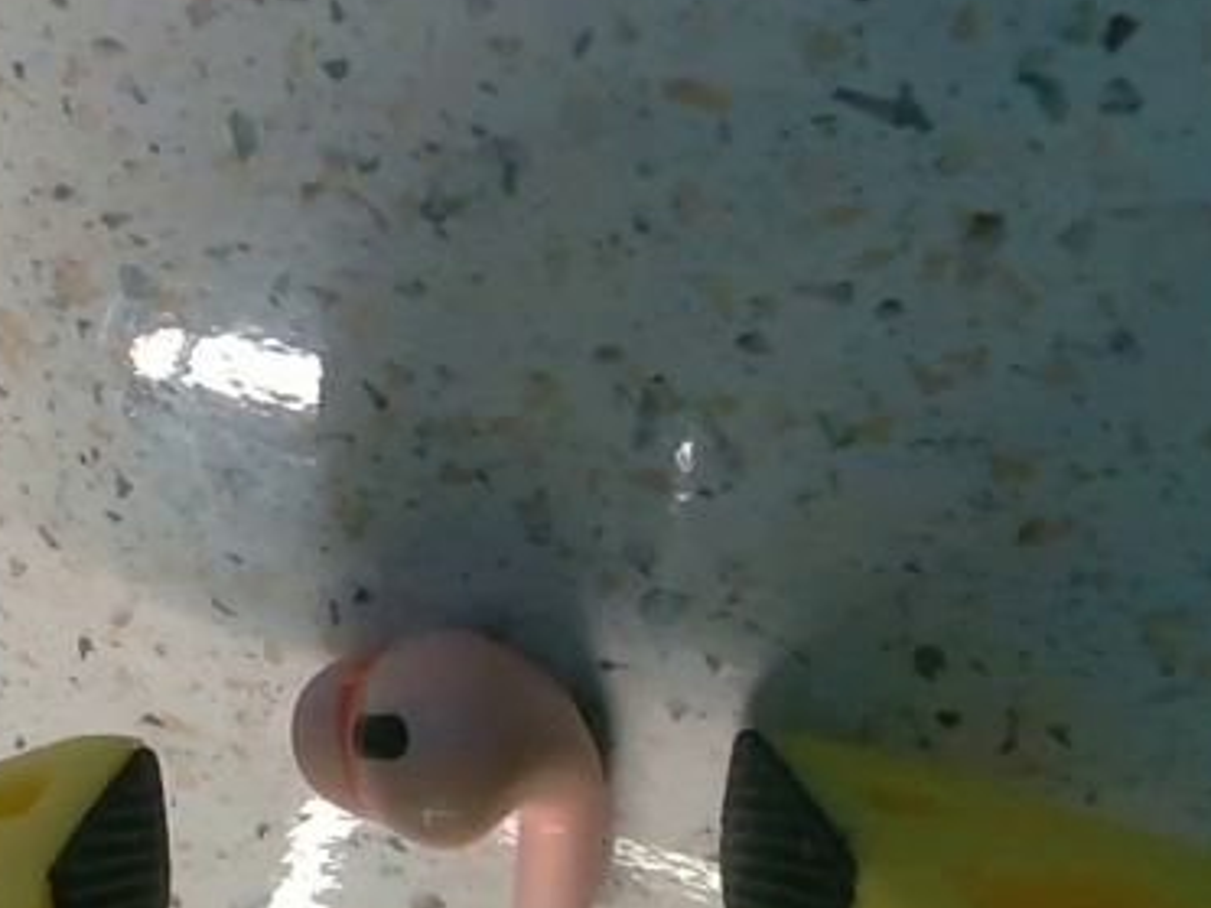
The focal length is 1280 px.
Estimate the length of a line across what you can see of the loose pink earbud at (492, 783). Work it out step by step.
Physical span ~ 2.6 cm
Edges: (345, 657), (600, 875)
Span in pixels = sqrt((600 - 345)**2 + (875 - 657)**2) = 335 px
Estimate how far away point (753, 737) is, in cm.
8.7
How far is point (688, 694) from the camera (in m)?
0.092
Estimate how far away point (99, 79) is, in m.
0.091
